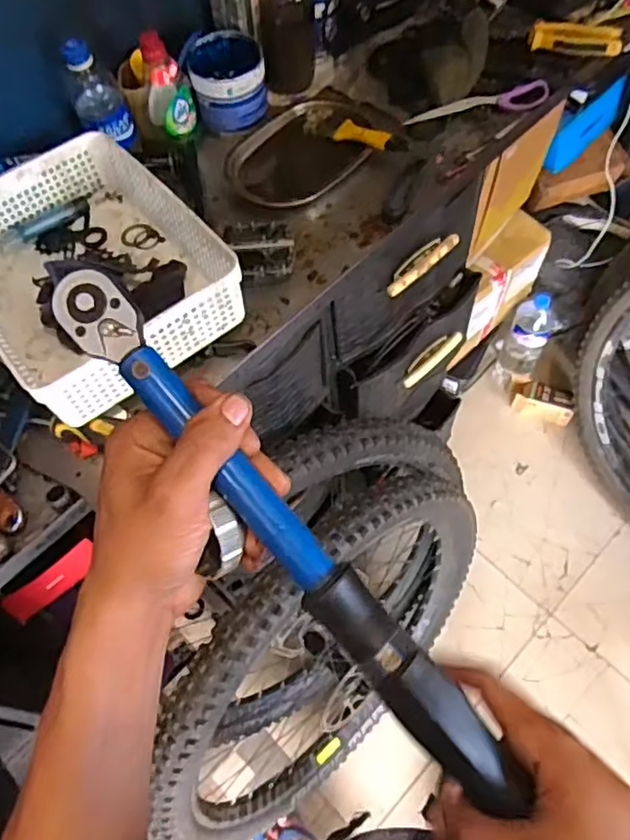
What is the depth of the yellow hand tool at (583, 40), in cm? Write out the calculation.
Opposite edges: (529, 37), (625, 44)
Real size across the view ≈ 13.6 cm
Size in the image = √((625 − 529)² + (44 − 37)²) = 96 px
Focal length ≈ 630 px
Depth = focal length × real size ÷ size in the image = 630 × 13.6 ÷ 96 = 89.2 cm
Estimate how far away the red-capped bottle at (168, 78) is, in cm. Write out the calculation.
Opposite edges: (156, 32), (174, 138)
Real size across the view ≈ 13.7 cm
Size in the image = √((174 − 156)² + (138 − 32)²) = 108 px
Depth = focal length × real size ÷ size in the image = 630 × 13.7 ÷ 108 = 79.9 cm
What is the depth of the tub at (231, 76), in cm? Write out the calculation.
Opposite edges: (224, 30), (224, 135)
Real size across the view ≈ 14.3 cm
Size in the image = 135 − 30 = 105 px
Depth = focal length × real size ÷ size in the image = 630 × 14.3 ÷ 105 = 85.8 cm
